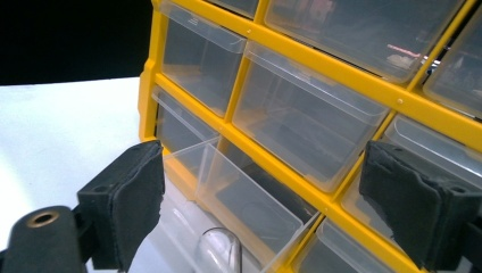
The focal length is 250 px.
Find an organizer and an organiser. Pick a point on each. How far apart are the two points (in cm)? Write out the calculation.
Organizer: pixel (202, 51), depth ≈ 24.6 cm
Organiser: pixel (312, 121), depth ≈ 19.0 cm
Gap in the image plane ≈ 11.7 cm
Depth gap = 24.6 - 19.0 = 5.6 cm
Straight-line distance = √(gap in the image plane² + depth gap²) = √(11.7² + 5.6²) = 13.0 cm
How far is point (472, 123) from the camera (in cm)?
12.7
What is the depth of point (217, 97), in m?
0.25
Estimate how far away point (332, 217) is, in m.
0.19
